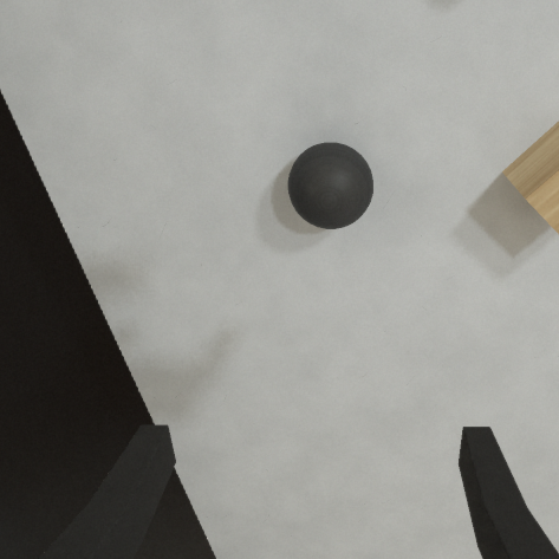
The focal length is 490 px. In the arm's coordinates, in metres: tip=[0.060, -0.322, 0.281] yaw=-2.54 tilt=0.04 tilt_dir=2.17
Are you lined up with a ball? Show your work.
Ball: pixel (330, 186)
Where the gripper would land: (341, 180)
Error right in the image ≈ -0.007 m
Error up in the image ≈ -0.003 m
Image right, in the arm's axes = (cos(yaw), sin(yaw)) = (cos(-2.54), sin(-2.54)) = (-0.824, -0.566)
Image up, in the arm's axes = (-sin(yaw), cos(yaw)) = (0.566, -0.824)
Move = error right * image right + error up * image up = -0.007 * (-0.824, -0.566) + (-0.003) * (0.566, -0.824) = (0.004, 0.006) m
Goal = tip + move = (0.060, -0.322) + (0.004, 0.006) = (0.064, -0.316) m
Distance to move = sqrt(0.004^2 + 0.006^2) = 0.007 m
Lined up (within 0.02 m)? 0.007 < 0.02, so yes
